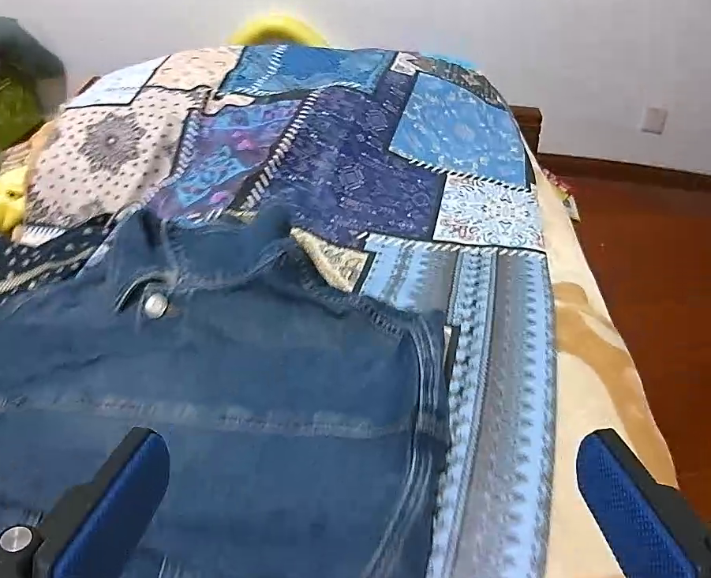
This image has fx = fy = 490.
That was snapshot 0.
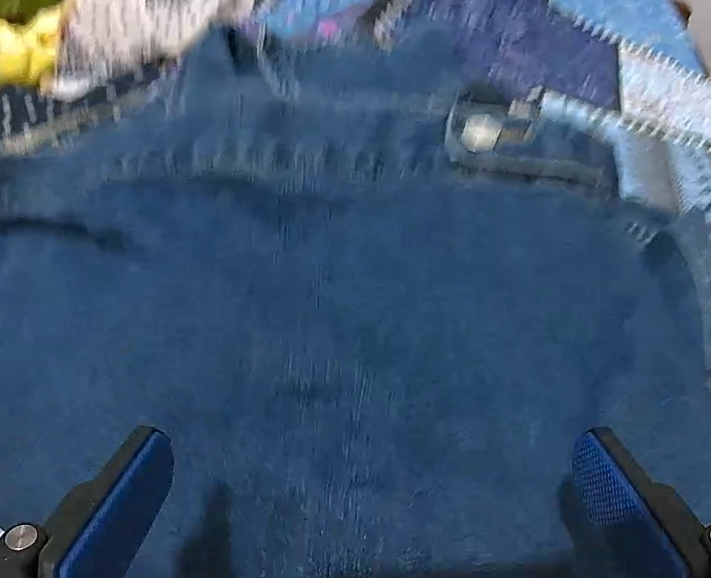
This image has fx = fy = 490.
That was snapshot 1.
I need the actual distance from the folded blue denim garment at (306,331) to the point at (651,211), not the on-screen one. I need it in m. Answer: 0.180 meters
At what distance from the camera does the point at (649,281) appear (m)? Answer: 0.189 meters
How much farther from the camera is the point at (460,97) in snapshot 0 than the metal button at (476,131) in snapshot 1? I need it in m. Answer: 0.493 meters
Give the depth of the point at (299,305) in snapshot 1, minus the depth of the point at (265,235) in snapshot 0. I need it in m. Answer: -0.219 meters
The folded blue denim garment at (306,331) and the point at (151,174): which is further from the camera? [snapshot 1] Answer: The point at (151,174)
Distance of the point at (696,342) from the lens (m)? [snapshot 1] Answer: 0.172 meters
